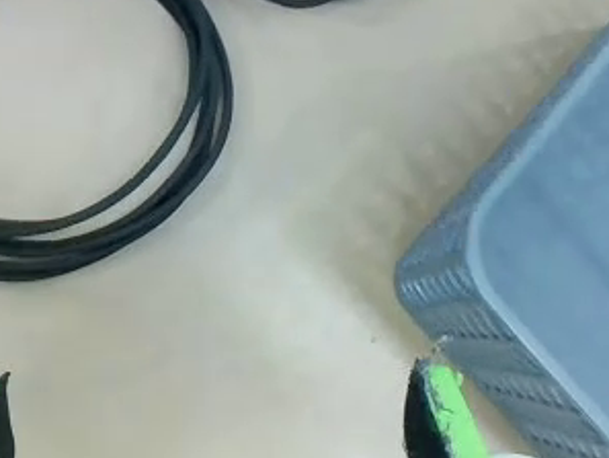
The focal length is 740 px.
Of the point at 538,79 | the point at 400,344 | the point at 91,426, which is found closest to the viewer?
the point at 91,426

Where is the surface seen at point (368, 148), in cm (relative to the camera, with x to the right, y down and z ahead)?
(3.0, -3.7, 34.1)

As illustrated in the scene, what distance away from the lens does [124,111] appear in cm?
32.6

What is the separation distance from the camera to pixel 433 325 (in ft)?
1.004

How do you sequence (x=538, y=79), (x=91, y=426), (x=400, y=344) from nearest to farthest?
(x=91, y=426) < (x=400, y=344) < (x=538, y=79)

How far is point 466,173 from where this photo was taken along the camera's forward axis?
34.7 centimetres

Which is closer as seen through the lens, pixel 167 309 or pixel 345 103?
pixel 167 309

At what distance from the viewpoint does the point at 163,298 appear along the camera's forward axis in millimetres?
319

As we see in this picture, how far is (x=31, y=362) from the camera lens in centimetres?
30.7

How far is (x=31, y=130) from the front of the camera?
31.9cm

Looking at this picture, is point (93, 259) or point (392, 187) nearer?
point (93, 259)

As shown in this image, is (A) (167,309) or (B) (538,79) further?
(B) (538,79)

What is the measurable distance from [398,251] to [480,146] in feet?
0.215

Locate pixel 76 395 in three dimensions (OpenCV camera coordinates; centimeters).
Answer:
(-9.8, 7.4, 30.9)

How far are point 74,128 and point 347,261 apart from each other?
5.41 inches

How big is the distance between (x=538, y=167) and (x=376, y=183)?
3.25 inches

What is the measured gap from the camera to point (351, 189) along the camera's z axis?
338 millimetres

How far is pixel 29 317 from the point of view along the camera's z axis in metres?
0.310

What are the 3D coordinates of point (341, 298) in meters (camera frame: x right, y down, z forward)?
(0.017, 0.031, 0.331)

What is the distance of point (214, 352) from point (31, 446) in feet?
0.303

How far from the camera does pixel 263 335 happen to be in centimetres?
32.4

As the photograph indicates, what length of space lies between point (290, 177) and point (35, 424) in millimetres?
159

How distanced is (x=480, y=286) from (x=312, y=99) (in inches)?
6.27
